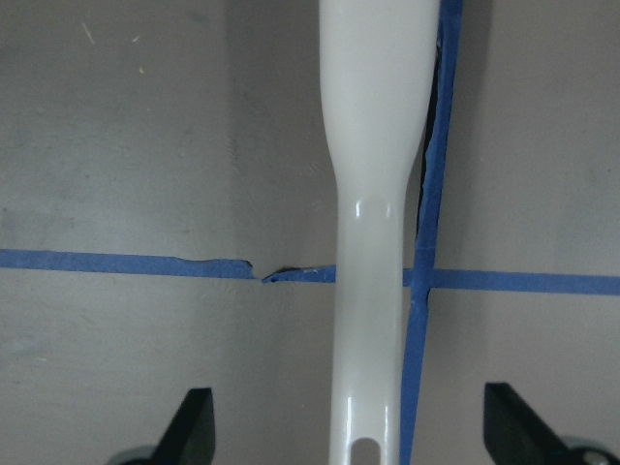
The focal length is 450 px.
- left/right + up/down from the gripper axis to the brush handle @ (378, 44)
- Right by 0.9 centimetres; up by 12.0 centimetres
